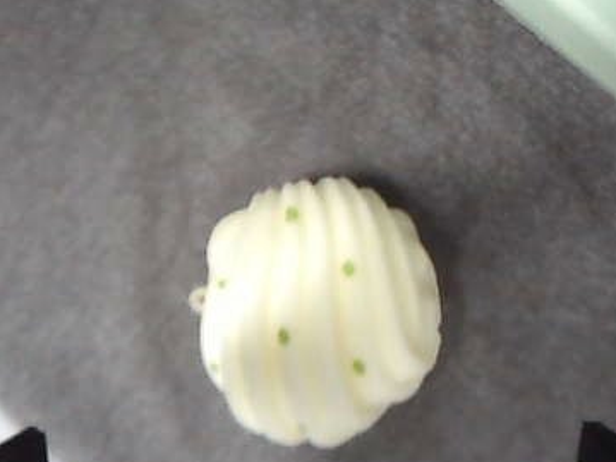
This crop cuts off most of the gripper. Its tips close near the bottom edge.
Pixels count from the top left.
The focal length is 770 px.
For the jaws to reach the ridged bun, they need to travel 0.0 inches right, 0.3 inches up and 1.5 inches forward.
